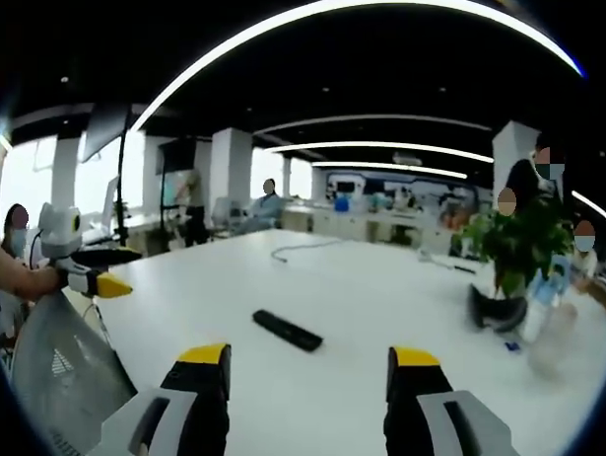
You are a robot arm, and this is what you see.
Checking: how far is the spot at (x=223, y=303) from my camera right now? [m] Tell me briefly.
0.43 meters or so.
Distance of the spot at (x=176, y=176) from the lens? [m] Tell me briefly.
Somewhere near 2.06 meters.
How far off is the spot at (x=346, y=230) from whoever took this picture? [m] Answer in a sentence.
I'd say 2.82 meters.
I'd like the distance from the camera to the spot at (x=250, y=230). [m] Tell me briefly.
Estimated at 2.78 meters.
